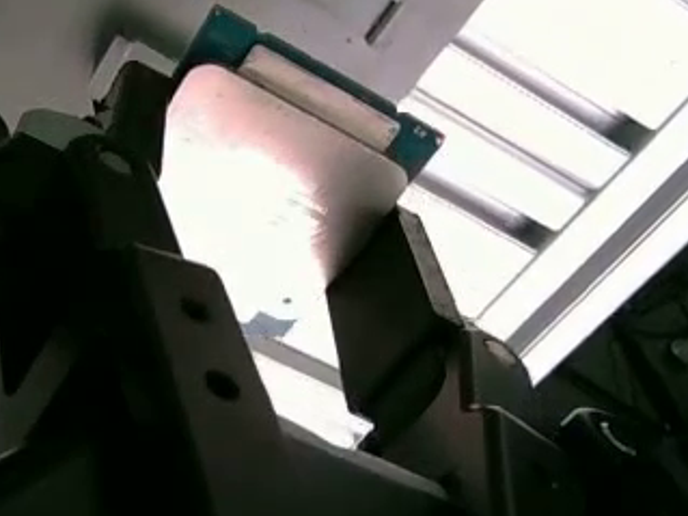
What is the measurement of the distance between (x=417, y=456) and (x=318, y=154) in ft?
0.174

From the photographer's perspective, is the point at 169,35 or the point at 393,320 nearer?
the point at 393,320

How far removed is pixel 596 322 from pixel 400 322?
6.80 inches

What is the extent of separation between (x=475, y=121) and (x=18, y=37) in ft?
0.419

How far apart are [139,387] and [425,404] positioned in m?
0.056

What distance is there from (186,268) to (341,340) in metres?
0.061

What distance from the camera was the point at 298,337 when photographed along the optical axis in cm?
28.8

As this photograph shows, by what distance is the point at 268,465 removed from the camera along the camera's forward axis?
0.243 ft

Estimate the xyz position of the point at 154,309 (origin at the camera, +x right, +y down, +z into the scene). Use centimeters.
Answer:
(-1.9, 0.5, 8.3)

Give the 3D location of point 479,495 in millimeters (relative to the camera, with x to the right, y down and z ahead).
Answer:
(14, 25, 94)

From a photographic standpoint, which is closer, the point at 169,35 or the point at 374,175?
the point at 374,175

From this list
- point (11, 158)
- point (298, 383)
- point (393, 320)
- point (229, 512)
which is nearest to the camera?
point (229, 512)

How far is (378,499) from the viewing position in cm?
8.7

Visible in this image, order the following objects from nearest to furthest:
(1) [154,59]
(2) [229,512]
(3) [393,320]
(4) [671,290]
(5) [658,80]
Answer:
(2) [229,512] < (3) [393,320] < (1) [154,59] < (5) [658,80] < (4) [671,290]

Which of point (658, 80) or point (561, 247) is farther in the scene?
point (561, 247)

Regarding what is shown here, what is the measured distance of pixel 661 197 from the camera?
270 mm

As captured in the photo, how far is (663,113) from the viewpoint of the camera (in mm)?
253

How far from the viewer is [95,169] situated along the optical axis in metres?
0.104

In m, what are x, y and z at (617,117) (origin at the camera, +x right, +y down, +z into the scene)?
(0.076, -0.040, 0.253)

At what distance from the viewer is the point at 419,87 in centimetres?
23.9

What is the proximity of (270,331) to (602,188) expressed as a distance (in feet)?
0.459

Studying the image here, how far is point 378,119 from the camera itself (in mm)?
143

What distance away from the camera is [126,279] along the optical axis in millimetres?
86
